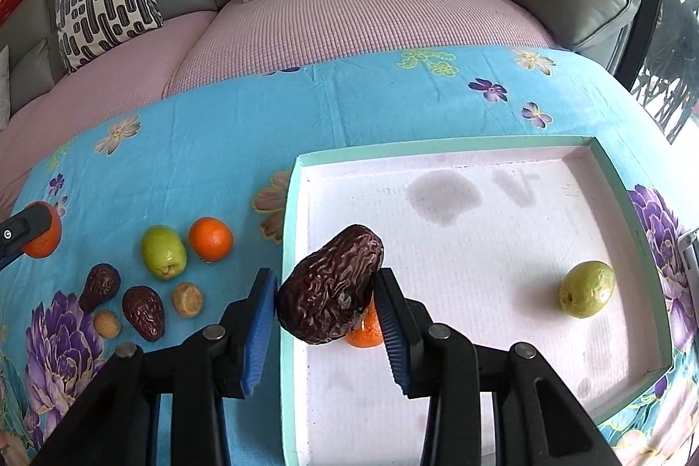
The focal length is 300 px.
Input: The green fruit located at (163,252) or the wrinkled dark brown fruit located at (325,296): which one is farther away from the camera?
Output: the green fruit
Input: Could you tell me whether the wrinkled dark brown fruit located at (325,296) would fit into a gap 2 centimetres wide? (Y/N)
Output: N
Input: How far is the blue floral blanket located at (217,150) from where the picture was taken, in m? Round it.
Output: about 0.30 metres
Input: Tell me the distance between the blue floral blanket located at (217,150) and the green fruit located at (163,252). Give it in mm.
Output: about 133 millimetres
